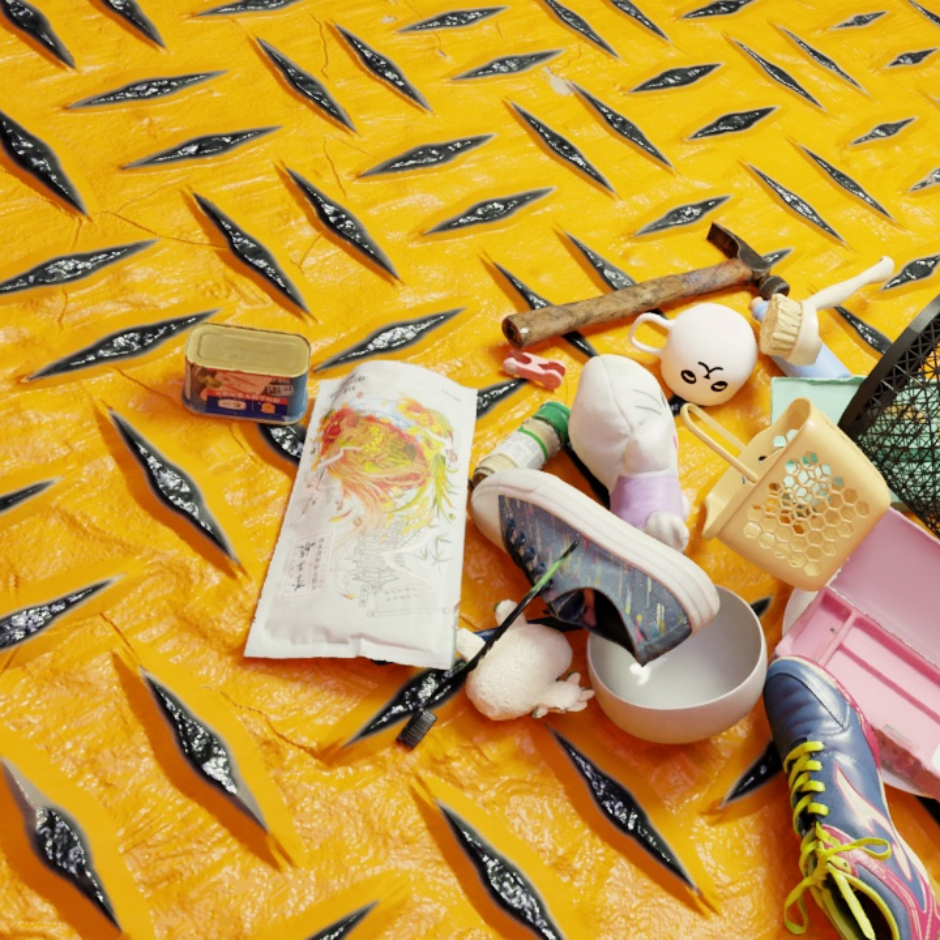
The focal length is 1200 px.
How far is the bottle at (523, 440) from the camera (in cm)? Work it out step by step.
Opposite edges: (474, 484), (564, 405)
True size parallel to the image plane ≈ 10.2 cm
Apparent size = √((564 - 474)² + (484 - 405)²) = 120 px
Depth = focal length × true size / apparent size = 1200 × 10.2 / 120 = 102.0 cm
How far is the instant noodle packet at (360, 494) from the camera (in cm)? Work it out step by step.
Opposite edges: (370, 360), (370, 660)
True size parallel to the image plane ≈ 23.1 cm
Apparent size = 660 - 360 = 300 px
Depth = focal length × true size / apparent size = 1200 × 23.1 / 300 = 92.4 cm
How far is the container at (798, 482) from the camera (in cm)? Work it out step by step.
Opposite edges: (704, 499), (891, 498)
True size parallel to the image plane ≈ 15.1 cm
Apparent size = √((891 - 704)² + (499 - 498)²) = 187 px
Depth = focal length × true size / apparent size = 1200 × 15.1 / 187 = 96.9 cm
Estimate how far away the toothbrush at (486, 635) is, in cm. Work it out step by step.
Opposite edges: (371, 662), (576, 625)
True size parallel to the image plane ≈ 15.7 cm
Apparent size = √((576 - 371)² + (662 - 625)²) = 208 px
Depth = focal length × true size / apparent size = 1200 × 15.7 / 208 = 90.6 cm
